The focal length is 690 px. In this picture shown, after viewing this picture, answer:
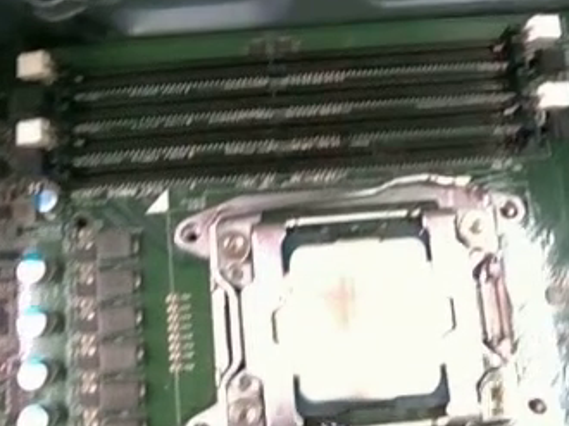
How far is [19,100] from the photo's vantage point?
0.628ft

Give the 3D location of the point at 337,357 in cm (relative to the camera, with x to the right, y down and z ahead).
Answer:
(1.4, 4.0, 19.0)

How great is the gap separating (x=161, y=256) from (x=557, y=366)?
11.9cm

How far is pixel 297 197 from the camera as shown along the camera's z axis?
203 millimetres

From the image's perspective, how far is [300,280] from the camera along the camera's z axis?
19.4 centimetres

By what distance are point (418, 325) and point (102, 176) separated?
10.1cm

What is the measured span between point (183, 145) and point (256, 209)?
3.0cm

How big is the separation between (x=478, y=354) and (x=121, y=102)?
5.01 inches

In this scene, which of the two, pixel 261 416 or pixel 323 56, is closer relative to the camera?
pixel 261 416

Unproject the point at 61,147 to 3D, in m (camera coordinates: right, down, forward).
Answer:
(-0.065, -0.019, 0.196)

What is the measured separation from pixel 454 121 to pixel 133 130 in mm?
97

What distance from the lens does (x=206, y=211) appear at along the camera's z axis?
0.666ft

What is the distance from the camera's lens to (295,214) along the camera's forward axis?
0.657 feet

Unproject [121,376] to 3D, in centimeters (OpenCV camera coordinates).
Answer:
(-4.6, 4.6, 19.2)

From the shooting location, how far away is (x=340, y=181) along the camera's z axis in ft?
0.669

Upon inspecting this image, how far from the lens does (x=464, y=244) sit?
198mm

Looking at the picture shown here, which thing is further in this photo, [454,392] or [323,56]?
[323,56]

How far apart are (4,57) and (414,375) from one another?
156mm

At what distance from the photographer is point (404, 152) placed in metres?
0.206

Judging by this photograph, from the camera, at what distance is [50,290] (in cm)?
19.8
